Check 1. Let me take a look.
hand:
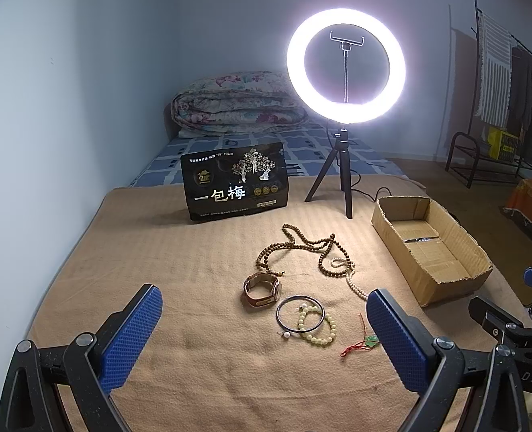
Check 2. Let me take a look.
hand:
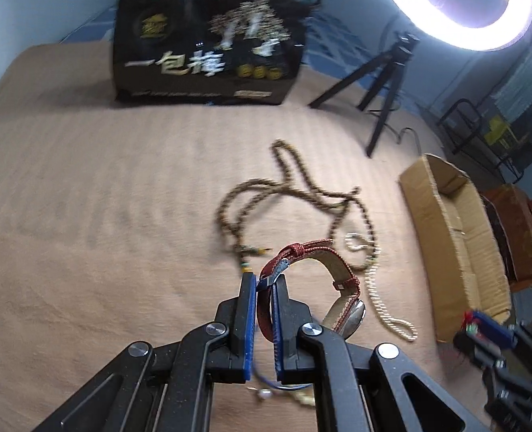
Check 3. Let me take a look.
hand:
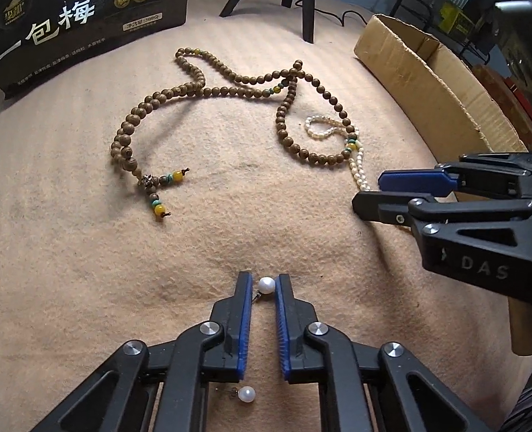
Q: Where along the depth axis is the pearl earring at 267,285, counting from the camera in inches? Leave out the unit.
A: 4.7
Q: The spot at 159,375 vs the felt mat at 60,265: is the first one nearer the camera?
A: Yes
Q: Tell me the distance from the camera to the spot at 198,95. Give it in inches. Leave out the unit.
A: 6.6
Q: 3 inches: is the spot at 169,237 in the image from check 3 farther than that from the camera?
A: Yes
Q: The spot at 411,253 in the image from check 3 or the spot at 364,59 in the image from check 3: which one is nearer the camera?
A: spot at 411,253 in the image from check 3
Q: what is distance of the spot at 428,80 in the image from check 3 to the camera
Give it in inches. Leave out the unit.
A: 6.4
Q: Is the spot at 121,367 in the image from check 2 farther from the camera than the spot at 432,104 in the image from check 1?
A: No
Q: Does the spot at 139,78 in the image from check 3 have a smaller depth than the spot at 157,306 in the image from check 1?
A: No
